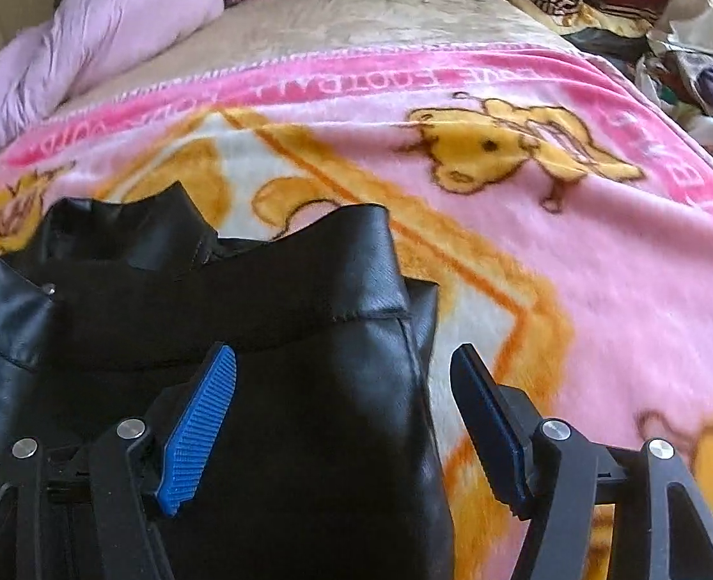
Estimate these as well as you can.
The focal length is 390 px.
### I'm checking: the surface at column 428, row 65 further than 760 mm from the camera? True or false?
False.

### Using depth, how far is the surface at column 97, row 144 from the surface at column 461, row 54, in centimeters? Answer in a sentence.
Measured in 3D, the distance from the surface at column 97, row 144 to the surface at column 461, row 54 is 50.7 cm.

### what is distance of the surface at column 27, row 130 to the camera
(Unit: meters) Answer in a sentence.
In this image, the depth of the surface at column 27, row 130 is roughly 0.515 m.

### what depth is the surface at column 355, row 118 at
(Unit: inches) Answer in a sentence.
From where the picture was taken, the surface at column 355, row 118 is about 13.8 in away.

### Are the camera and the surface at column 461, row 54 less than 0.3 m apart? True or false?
False.

